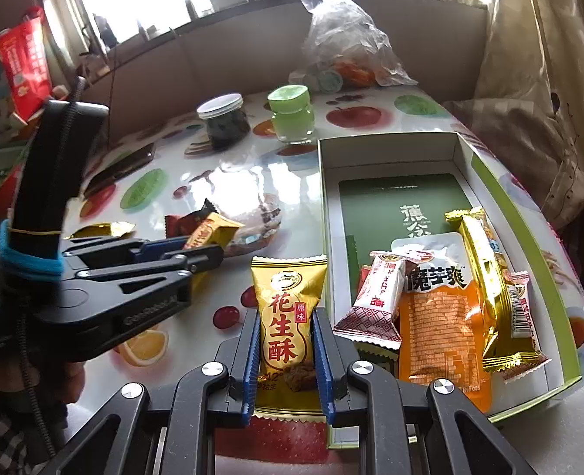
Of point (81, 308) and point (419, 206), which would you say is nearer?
point (81, 308)

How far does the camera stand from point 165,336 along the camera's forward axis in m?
0.178

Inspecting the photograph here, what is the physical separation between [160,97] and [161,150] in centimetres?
24.7

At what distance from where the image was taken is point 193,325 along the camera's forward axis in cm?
18.2

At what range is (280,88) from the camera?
318 mm

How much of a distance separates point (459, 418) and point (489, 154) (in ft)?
1.022

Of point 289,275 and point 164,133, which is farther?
point 164,133

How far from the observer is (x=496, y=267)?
4.96 inches

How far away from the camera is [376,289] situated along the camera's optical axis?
0.426ft

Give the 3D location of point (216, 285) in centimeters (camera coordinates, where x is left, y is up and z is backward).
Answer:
(5.9, -3.8, -20.2)

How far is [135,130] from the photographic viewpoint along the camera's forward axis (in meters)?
0.592

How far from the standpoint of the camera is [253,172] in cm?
30.3

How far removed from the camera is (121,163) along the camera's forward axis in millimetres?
427

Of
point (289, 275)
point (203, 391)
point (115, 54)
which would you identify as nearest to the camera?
point (203, 391)

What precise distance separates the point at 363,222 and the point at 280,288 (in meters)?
0.116

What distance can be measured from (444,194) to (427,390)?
0.650 ft

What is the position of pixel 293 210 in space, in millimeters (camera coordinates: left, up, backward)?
(-1, 24, -243)
